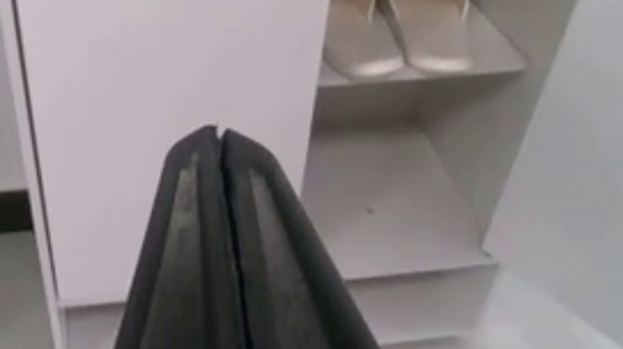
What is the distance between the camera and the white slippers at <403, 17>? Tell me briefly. Roughly 80.8 cm from the viewpoint.
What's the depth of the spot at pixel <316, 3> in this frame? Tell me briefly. It's 60.6 cm away.
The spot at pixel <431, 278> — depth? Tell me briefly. Roughly 91.2 cm.
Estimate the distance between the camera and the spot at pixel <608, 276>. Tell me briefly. Roughly 78.6 cm.
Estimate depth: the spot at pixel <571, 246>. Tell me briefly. That's 80.2 cm.
